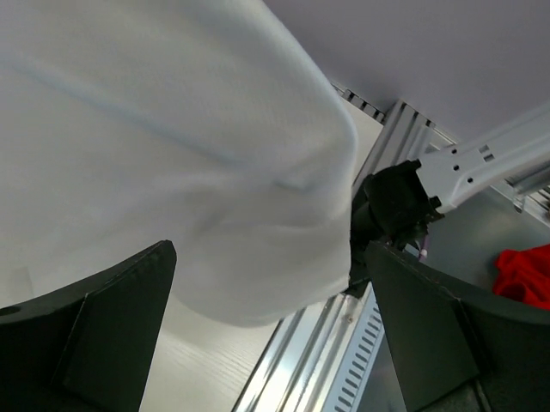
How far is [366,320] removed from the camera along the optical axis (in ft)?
1.47

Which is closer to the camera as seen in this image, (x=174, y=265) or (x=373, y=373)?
(x=174, y=265)

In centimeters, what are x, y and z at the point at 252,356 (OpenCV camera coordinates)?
(-2.8, 17.0, 38.5)

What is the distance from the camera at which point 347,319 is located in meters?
0.44

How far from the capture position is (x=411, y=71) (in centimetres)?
60.8

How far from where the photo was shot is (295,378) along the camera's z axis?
0.39 meters

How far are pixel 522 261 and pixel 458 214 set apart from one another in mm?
122

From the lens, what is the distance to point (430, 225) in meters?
0.55

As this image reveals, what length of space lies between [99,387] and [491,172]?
1.225 ft

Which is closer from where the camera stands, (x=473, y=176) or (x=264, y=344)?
(x=473, y=176)

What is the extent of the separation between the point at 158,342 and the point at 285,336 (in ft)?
0.48

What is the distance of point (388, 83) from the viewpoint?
64.6 cm

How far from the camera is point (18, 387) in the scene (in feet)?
0.20

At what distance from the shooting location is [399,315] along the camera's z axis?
117 mm

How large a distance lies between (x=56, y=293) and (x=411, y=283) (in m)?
0.10

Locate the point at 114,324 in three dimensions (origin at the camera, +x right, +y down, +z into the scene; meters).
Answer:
(-0.046, 0.033, 0.095)

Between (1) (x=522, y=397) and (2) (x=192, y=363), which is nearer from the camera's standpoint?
(1) (x=522, y=397)

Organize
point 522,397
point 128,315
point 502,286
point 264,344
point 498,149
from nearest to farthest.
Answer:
1. point 522,397
2. point 128,315
3. point 498,149
4. point 264,344
5. point 502,286

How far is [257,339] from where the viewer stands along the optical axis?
0.39 m

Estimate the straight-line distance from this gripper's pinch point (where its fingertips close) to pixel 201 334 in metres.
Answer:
0.27

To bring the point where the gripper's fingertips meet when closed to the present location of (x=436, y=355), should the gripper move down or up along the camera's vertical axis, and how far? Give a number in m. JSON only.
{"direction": "down", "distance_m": 0.021}

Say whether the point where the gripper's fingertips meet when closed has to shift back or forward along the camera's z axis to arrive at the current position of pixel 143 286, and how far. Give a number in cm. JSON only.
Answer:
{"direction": "back", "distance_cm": 3.4}

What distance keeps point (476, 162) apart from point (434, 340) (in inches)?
12.26

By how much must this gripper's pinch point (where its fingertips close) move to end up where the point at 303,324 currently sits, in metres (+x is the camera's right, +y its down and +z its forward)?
(0.036, 0.125, 0.270)

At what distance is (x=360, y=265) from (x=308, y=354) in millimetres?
138

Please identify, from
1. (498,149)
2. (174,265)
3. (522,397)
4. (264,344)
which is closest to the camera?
(522,397)

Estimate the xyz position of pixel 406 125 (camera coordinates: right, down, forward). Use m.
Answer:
(0.251, -0.161, 0.641)
